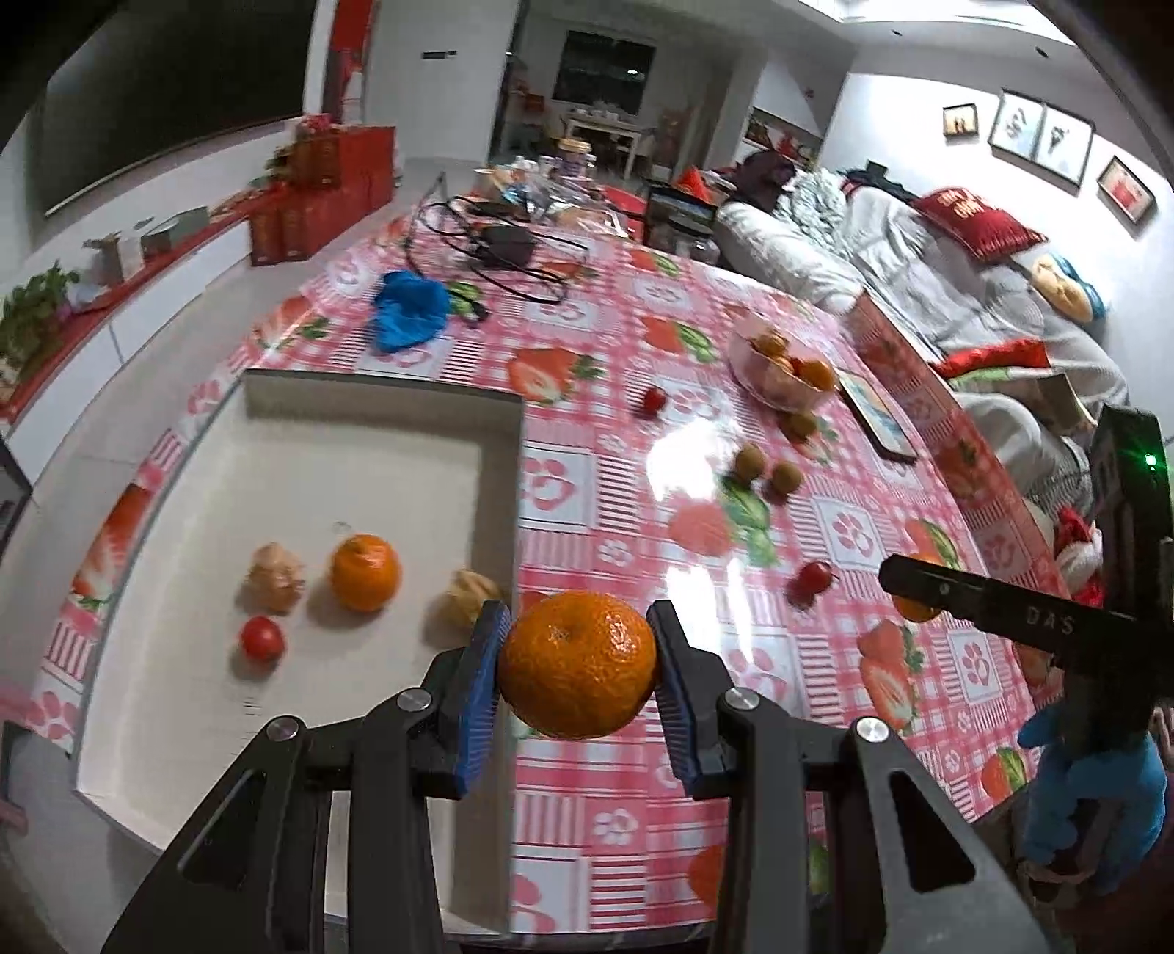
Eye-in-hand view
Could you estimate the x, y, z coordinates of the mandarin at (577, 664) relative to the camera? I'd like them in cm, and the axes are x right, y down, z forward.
(0.0, 3.4, 9.0)
